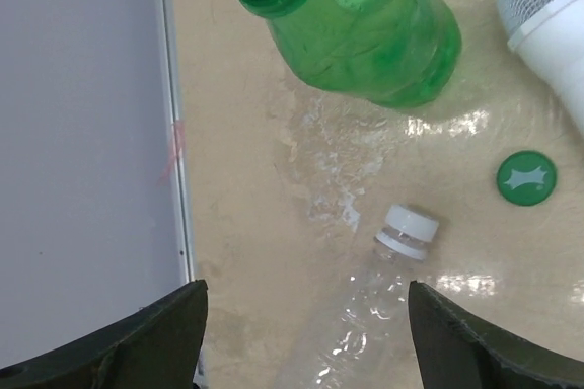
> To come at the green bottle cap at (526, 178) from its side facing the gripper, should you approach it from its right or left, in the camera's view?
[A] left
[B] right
[A] left
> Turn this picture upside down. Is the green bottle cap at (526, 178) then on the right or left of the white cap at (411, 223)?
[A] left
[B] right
[A] left
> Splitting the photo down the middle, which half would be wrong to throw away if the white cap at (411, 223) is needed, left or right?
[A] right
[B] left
[A] right
